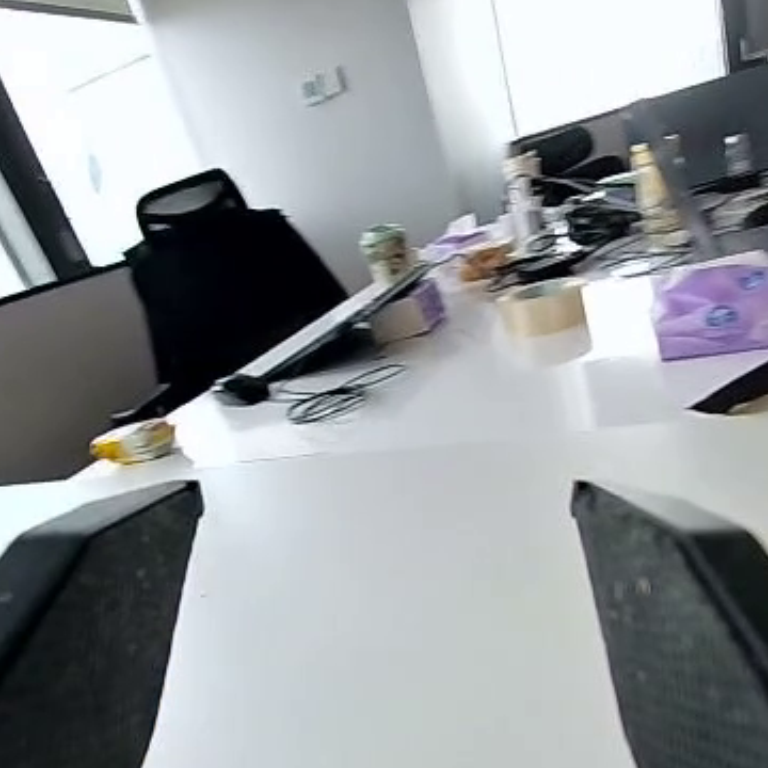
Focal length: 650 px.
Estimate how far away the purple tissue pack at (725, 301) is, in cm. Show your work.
Physical span ≈ 8.1 cm
Edge pixels: (720, 258), (732, 351)
Span in pixels = √((732 - 720)² + (351 - 258)²) = 94 px
Depth = focal length · physical span / span in pixels = 650 · 8.1 / 94 = 56.0 cm
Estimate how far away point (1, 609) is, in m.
0.064
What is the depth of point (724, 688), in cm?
6.1
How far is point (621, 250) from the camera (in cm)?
109.0
